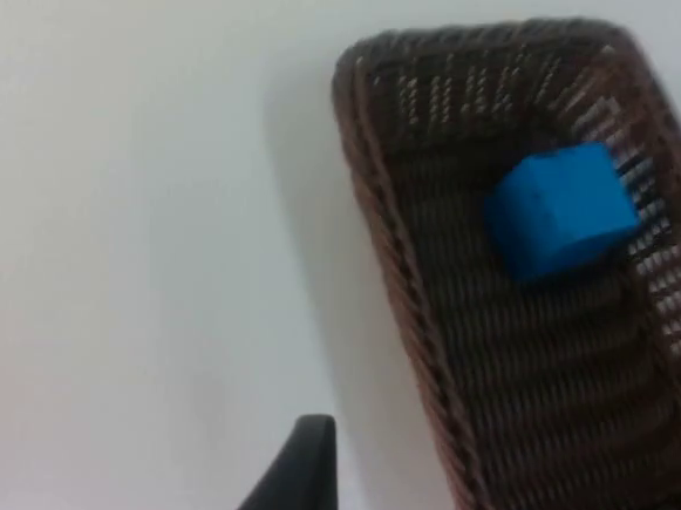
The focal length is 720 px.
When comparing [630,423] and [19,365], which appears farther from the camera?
[630,423]

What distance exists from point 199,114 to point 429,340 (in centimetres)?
18.6

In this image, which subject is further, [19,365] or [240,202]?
[240,202]

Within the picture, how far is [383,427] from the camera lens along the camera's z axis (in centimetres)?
35.9

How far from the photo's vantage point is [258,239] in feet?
1.252

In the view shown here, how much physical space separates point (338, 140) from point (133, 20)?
0.132m

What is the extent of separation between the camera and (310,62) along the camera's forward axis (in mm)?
430

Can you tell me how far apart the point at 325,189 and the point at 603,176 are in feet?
0.481

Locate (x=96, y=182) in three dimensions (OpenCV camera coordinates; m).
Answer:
(-0.124, -0.037, 0.373)

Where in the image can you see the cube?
[562, 210]

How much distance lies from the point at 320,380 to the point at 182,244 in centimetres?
9.9

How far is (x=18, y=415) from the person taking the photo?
32.6 cm

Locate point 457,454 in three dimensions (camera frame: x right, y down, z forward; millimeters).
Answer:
(48, 82, 295)

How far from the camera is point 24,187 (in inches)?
14.32

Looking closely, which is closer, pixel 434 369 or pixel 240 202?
pixel 434 369

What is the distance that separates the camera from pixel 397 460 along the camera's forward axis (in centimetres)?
35.5

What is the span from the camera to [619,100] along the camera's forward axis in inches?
15.98

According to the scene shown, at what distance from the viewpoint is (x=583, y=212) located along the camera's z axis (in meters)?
0.355
